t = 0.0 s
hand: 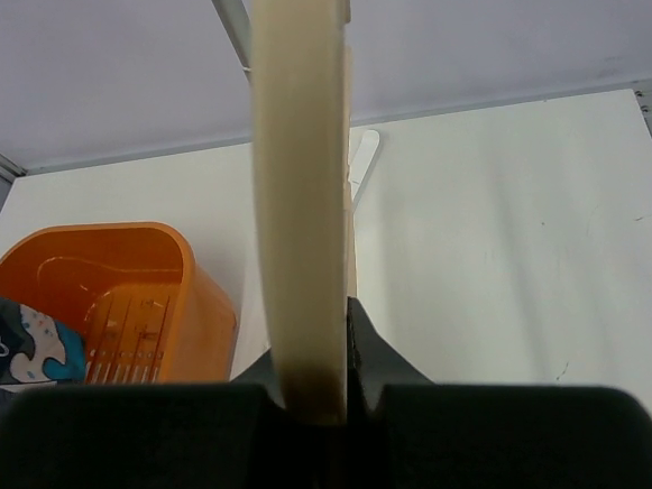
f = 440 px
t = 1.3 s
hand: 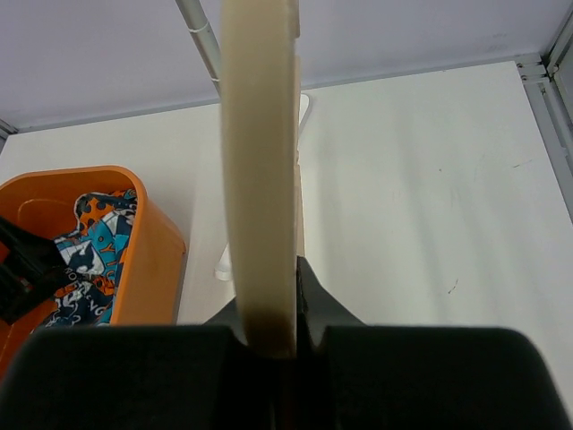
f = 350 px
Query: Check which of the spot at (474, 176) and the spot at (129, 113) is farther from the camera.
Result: That would be the spot at (129, 113).
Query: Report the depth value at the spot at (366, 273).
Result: That's 517 mm.
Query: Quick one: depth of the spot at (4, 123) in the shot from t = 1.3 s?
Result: 827 mm or so.
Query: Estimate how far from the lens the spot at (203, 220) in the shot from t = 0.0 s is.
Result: 712 mm, roughly.
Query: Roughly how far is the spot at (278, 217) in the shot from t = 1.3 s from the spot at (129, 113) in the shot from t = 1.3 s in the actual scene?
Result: Around 834 mm.
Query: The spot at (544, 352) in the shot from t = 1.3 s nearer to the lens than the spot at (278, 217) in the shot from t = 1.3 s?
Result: No.
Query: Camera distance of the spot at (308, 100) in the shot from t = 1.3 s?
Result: The spot at (308, 100) in the shot from t = 1.3 s sits about 662 mm away.
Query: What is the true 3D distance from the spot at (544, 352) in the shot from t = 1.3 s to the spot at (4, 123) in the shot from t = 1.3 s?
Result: Roughly 1143 mm.
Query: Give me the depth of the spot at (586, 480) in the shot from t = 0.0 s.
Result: About 29 mm.
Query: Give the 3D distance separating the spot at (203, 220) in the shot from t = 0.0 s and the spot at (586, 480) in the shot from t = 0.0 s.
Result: Approximately 718 mm.
